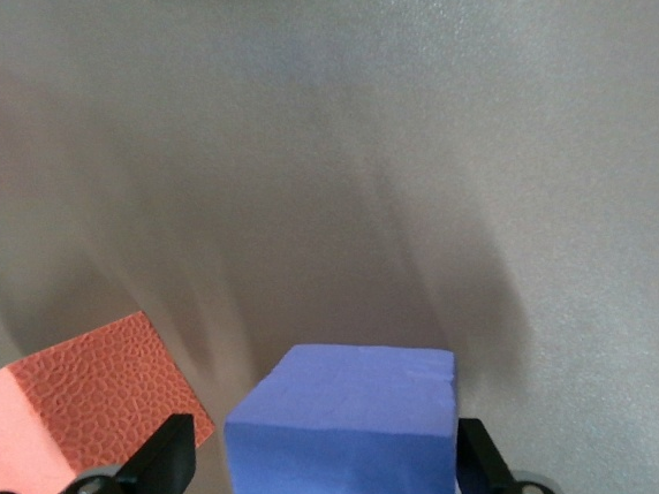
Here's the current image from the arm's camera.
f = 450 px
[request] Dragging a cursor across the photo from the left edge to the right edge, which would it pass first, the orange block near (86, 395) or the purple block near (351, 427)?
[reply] the orange block
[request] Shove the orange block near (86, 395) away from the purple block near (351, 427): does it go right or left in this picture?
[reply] left
